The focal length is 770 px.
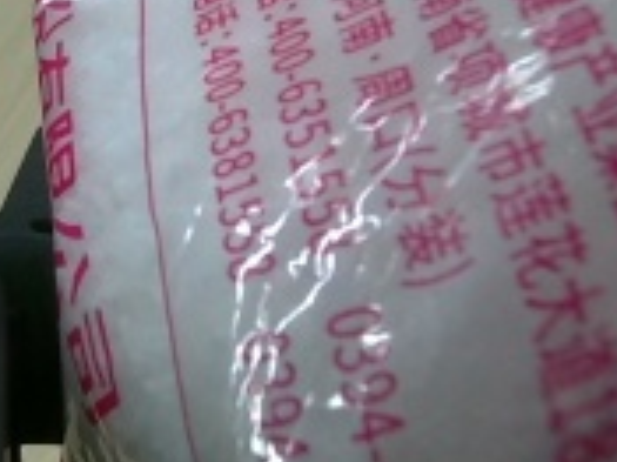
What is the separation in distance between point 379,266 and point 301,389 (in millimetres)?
12

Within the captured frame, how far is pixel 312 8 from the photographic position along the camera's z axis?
77 millimetres

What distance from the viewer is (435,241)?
0.212 feet

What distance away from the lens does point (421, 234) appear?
0.07m

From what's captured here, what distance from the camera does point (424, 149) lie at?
6.8 cm

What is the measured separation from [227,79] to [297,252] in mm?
21

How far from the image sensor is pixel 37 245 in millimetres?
87

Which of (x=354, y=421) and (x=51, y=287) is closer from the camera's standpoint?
(x=354, y=421)

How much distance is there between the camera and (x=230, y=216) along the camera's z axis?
2.83 inches

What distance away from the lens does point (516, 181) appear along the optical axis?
0.210 ft

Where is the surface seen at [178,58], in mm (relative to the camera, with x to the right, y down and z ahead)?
(-14, -19, 80)

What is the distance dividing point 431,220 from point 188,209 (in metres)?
0.02

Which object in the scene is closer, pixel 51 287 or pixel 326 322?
pixel 326 322

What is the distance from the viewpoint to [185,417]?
0.228ft

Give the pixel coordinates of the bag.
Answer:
[495, 188]

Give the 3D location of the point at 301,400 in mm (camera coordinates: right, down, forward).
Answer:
(-1, 14, 65)
